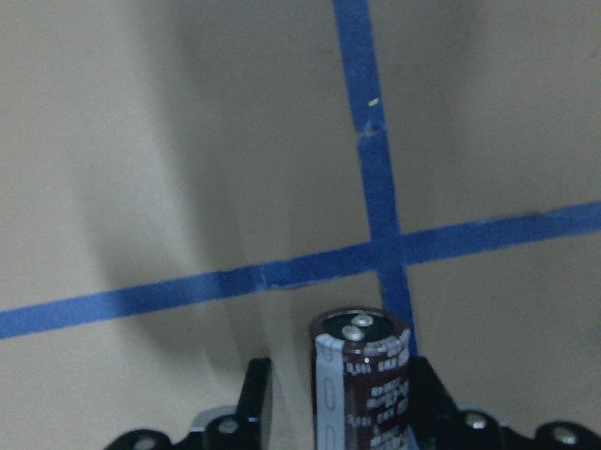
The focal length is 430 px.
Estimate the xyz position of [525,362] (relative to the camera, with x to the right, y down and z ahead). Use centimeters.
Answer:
(8.0, 5.0, 15.7)

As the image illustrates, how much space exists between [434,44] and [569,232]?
3.05 inches

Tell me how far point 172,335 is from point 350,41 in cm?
11.4

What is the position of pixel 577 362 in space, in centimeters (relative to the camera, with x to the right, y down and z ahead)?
(9.9, 5.0, 15.7)

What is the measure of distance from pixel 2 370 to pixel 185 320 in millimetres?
70

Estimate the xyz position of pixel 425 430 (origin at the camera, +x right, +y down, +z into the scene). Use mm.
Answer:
(35, 60, 126)

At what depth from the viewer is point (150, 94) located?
0.135 metres

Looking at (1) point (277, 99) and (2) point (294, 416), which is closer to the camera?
(1) point (277, 99)

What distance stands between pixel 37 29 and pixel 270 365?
13.1cm

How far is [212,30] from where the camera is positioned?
13.2 cm

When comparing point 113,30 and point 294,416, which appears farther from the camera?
point 294,416

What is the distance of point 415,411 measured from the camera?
135mm

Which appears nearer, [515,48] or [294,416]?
[515,48]

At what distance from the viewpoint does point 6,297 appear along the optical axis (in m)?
0.149

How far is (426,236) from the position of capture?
14.6cm

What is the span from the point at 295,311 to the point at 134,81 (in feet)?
0.300

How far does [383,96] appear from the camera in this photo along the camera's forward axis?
13.6 centimetres

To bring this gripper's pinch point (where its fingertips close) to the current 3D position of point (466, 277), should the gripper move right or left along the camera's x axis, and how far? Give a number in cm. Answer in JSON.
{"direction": "right", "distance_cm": 4.4}

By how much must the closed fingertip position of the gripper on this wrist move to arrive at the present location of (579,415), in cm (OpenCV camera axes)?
(9.2, 1.4, 0.2)

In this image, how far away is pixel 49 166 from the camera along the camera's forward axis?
0.458 ft

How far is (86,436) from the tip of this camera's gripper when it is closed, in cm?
9.5

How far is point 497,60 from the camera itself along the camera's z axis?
135mm

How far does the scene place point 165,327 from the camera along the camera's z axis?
0.152 m

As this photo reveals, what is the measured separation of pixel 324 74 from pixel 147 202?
70 millimetres

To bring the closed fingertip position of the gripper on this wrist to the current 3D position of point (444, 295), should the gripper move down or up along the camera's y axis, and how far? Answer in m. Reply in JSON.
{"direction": "up", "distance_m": 0.034}
